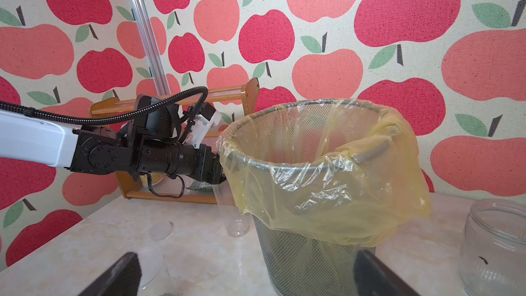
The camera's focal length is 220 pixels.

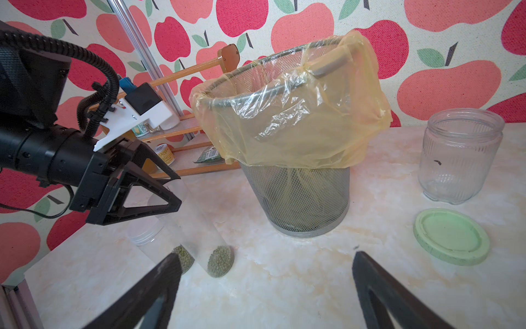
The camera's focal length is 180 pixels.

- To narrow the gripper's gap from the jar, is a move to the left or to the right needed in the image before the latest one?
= right
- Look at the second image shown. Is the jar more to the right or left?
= right
